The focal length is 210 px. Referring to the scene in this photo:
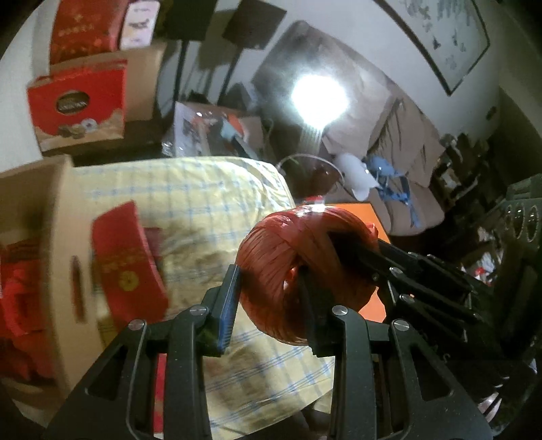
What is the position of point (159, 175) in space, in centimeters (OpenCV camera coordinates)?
(-17.6, -6.7, 29.6)

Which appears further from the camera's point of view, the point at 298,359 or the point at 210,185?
the point at 210,185

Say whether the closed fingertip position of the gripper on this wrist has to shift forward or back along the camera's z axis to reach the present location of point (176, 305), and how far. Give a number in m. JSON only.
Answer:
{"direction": "forward", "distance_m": 0.085}

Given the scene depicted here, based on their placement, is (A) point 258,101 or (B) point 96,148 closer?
(B) point 96,148

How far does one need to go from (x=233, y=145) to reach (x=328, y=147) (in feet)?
1.59

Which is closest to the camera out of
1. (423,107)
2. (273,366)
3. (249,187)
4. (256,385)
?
(256,385)

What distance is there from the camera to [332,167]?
554 mm

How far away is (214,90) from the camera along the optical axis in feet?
3.02

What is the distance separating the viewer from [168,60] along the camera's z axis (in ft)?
2.17

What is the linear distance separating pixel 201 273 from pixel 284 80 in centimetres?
88.2

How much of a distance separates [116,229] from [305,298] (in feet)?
0.81

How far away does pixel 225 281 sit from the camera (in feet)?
0.33

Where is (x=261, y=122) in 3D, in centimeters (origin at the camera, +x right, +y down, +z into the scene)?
(-3.2, -38.0, 76.7)

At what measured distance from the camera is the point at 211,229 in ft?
0.95

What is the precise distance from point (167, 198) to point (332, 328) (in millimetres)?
285

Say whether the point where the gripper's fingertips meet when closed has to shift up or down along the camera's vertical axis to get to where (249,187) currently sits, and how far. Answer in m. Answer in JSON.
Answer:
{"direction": "up", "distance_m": 0.087}

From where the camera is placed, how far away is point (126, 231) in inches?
8.64

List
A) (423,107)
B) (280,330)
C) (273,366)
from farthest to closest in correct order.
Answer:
(423,107), (273,366), (280,330)

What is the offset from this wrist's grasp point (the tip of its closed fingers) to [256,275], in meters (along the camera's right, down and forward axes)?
(-0.007, -0.004, -0.022)

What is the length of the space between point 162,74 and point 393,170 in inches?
51.53

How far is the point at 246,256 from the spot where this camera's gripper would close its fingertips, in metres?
0.02

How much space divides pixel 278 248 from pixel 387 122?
4.520 ft

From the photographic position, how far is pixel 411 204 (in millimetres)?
1083

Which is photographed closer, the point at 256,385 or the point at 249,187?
the point at 256,385

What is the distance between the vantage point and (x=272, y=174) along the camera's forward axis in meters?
0.41

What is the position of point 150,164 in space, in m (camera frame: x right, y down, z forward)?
(-0.198, -0.089, 0.299)

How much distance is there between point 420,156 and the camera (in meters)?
1.35
